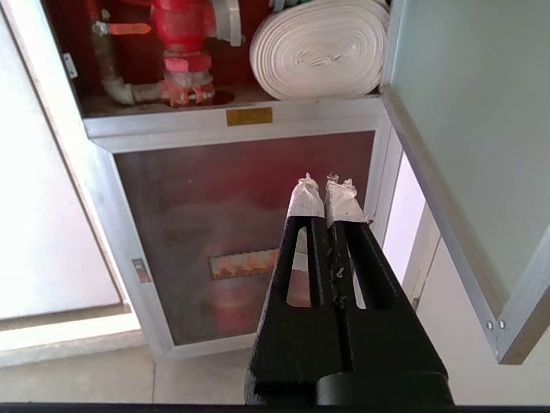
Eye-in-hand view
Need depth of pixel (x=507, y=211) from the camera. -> ~33.4 cm.
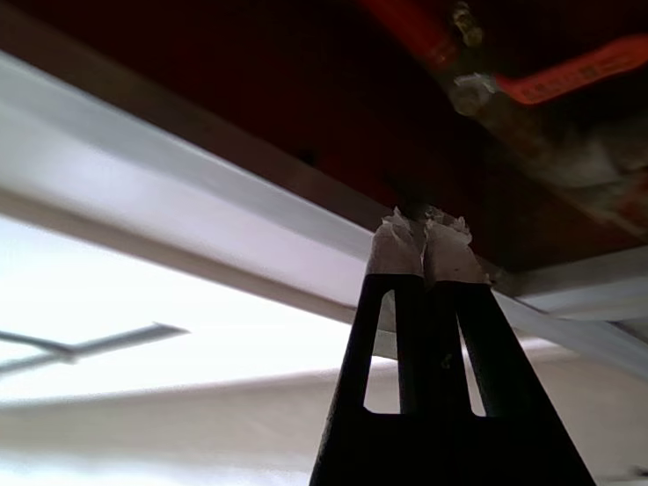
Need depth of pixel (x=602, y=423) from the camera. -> ~123.5 cm.
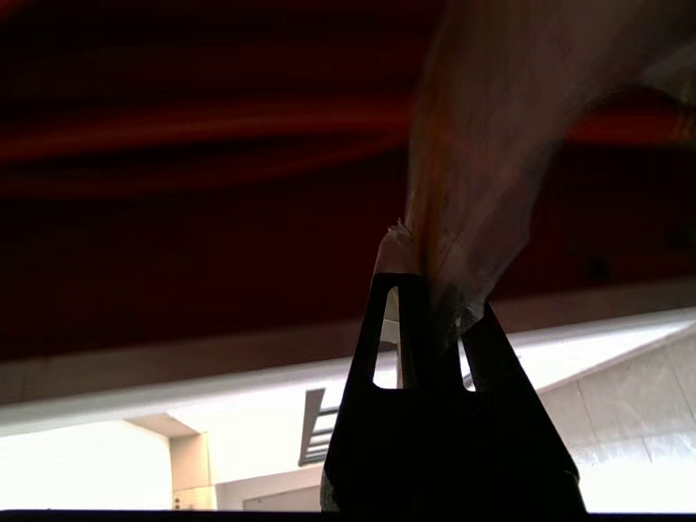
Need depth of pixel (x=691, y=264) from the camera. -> ~26.4 cm.
